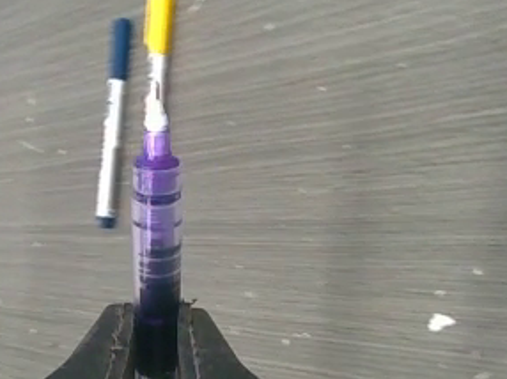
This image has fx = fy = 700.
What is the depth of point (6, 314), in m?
0.56
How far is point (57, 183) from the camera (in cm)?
51.9
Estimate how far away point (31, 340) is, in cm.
52.7
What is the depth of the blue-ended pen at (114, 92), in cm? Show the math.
True span ≈ 14.0 cm
Opposite edges: (104, 227), (121, 19)
Span in the image = √((121 − 104)² + (227 − 19)²) = 209 px
Depth = focal length × true span ÷ span in the image = 700 × 14.0 ÷ 209 = 46.9 cm
